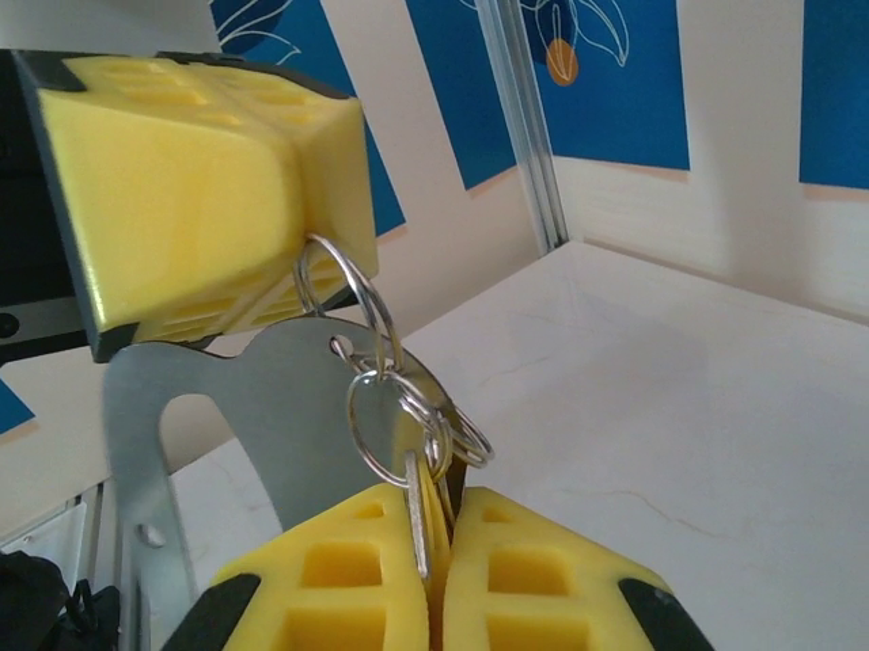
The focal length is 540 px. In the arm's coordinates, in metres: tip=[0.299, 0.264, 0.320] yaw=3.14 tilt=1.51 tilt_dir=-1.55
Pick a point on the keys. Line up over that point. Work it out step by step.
Keys: at (420, 522)
Spot straight below the gripper: (439, 516)
Gap right in the image ≈ 0.003 m
Gap up in the image ≈ -0.016 m
Image right, in the arm's axes = (cos(yaw), sin(yaw)) = (cos(3.14), sin(3.14)) = (-1.000, 0.002)
Image up, in the arm's axes = (-sin(yaw), cos(yaw)) = (-0.002, -1.000)
Move = gap right * image right + gap up * image up = 0.003 * (-1.000, 0.002) + (-0.016) * (-0.002, -1.000) = (-0.003, 0.016) m
New position = tip + move = (0.299, 0.264) + (-0.003, 0.016) = (0.296, 0.280) m
Length of the move = sqrt((-0.003)^2 + 0.016^2) = 0.016 m
Lined up to begin with (within 0.02 m)? 0.016 < 0.02, so yes
